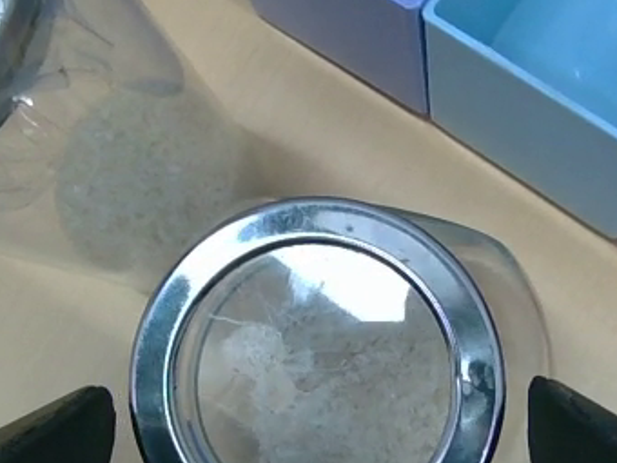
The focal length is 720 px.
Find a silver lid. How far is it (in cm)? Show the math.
Position in the image: (316, 391)
Edges: (131, 388), (503, 388)
Size in pixels = 503 - 131 = 372 px
Physical size: about 6.7 cm
Distance = focal length * physical size / size in pixels = 720 * 6.7 / 372 = 13.0 cm
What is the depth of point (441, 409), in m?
0.127
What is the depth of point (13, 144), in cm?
10.6
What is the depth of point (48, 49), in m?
0.101
